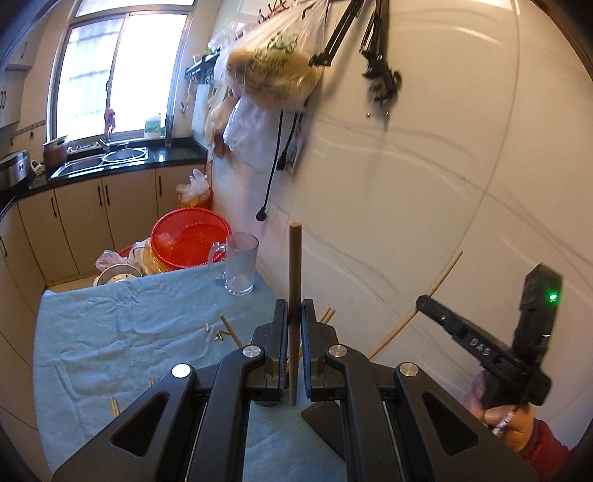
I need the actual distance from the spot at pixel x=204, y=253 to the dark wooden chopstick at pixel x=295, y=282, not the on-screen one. 91.4 centimeters.
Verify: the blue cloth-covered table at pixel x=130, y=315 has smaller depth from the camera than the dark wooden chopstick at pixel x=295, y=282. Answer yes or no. No.
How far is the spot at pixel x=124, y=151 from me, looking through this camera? 114.8 centimeters.
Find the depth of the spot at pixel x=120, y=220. 116.8 centimeters.
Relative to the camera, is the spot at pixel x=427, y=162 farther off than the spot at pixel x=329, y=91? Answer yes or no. No.
